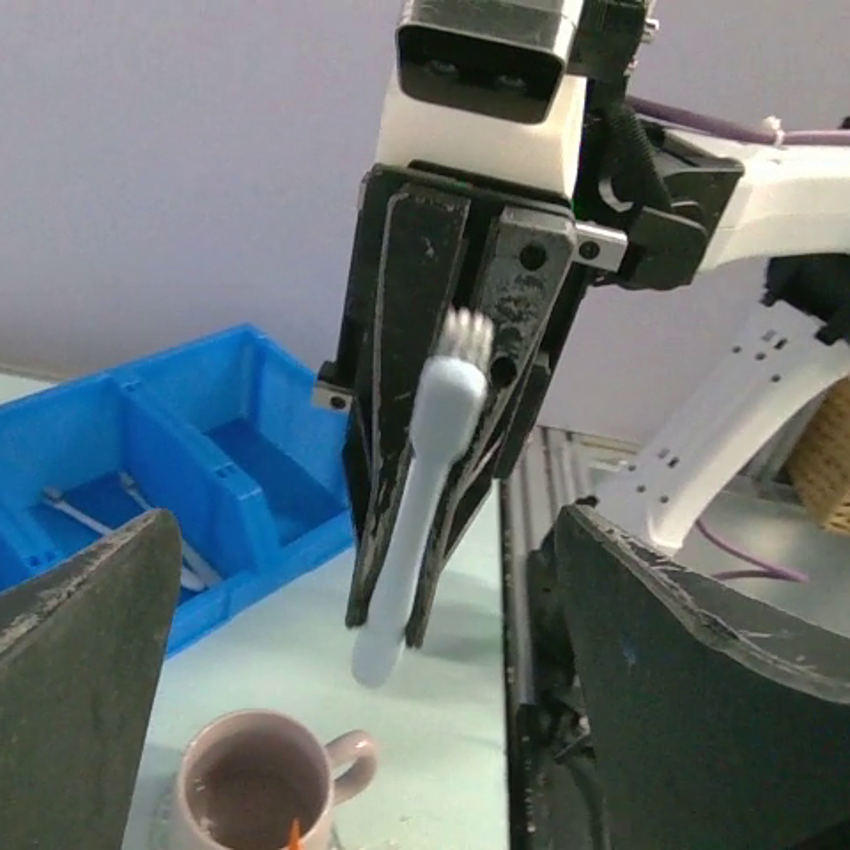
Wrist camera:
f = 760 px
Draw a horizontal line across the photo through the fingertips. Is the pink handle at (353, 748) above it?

No.

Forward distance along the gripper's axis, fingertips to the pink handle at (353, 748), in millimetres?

Still 72 mm.

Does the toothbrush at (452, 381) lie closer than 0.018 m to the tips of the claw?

no

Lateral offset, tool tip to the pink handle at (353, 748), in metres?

It comes to 0.010 m to the left.

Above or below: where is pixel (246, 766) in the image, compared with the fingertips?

Pixel (246, 766) appears below the fingertips in the image.

